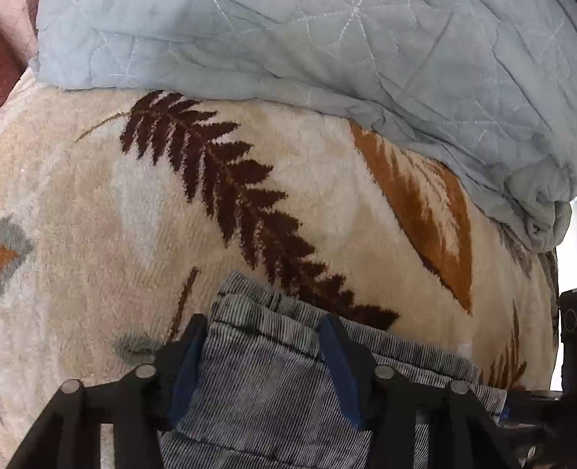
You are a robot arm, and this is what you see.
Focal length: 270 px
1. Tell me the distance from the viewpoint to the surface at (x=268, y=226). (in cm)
Approximately 14.9 cm.
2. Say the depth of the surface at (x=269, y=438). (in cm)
It's about 9.0 cm away.
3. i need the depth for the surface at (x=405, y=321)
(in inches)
Roughly 5.7 in.
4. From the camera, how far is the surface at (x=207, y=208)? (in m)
Estimated at 0.145 m.
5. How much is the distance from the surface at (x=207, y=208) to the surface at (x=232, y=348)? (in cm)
Close to 8.0 cm.
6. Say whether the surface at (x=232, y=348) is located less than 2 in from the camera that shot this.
No.
